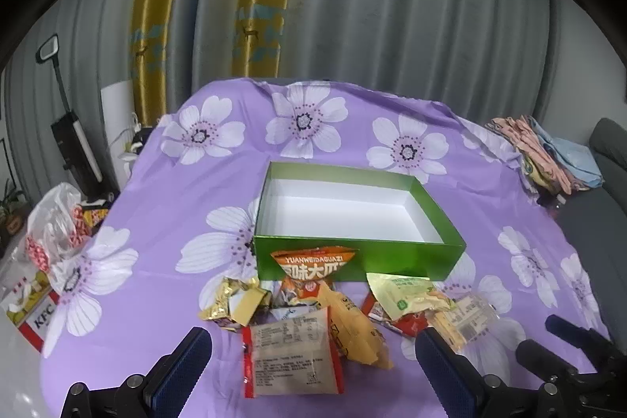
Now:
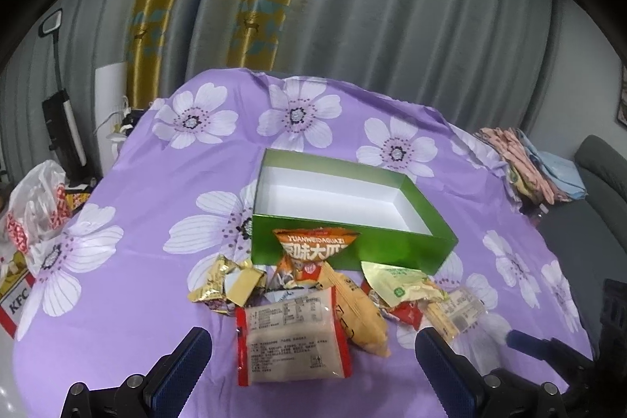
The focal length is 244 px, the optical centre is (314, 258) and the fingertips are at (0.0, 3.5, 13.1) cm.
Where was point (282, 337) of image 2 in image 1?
[281, 355]
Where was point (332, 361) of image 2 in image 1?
[327, 378]
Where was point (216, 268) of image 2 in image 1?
[222, 290]
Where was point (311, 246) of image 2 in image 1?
[309, 267]
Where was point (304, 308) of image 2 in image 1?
[301, 328]
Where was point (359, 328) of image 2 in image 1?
[352, 348]
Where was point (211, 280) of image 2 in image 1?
[219, 301]
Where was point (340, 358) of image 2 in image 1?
[334, 376]
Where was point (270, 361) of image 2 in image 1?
[271, 376]
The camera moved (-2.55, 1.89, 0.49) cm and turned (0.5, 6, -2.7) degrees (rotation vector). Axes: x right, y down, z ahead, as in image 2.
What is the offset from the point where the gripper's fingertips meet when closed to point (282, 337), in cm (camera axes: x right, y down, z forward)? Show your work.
Match in image 1: (281, 355)
Lens distortion: small
With the camera's turn undone = (281, 355) rotated by (-0.5, -6, 2.7) degrees = (250, 357)
Disparity in x = 250 - 282 = -32 px
Pixels from centre = 250 - 314 = -64 px
Depth = (focal length × move right - pixels from centre × move ahead) / disparity = (244 × (-2.55) - (-64) × 0.49) / (-32) = (-622.2 - (-31.36)) / (-32) = -590.84 / (-32) = 18.5 cm
Right of the camera ≈ -2.6 cm
Down from the camera ≈ 6.3 cm
From the fingertips = (right, down, depth) - fingertips = (-2.6, 6.3, 18.5) - (0.0, 3.5, 13.1) = (-2.6, 2.8, 5.4) cm
Would closing now pinch that exact spot? no
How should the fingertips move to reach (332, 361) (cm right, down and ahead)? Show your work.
Match in image 1: (327, 378)
Lens distortion: small
With the camera's turn undone = (327, 378) rotated by (-0.5, -6, 2.7) degrees = (296, 381)
Disparity in x = 296 - 332 = -36 px
Pixels from centre = 296 - 314 = -18 px
Depth = (focal length × move right - pixels from centre × move ahead) / disparity = (244 × (-2.55) - (-18) × 0.49) / (-36) = (-622.2 - (-8.82)) / (-36) = -613.38 / (-36) = 17.0 cm
Right of the camera ≈ 1.3 cm
Down from the camera ≈ 7.7 cm
From the fingertips = (right, down, depth) - fingertips = (1.3, 7.7, 17.0) - (0.0, 3.5, 13.1) = (1.3, 4.2, 3.9) cm
Would closing now pinch that exact spot? no
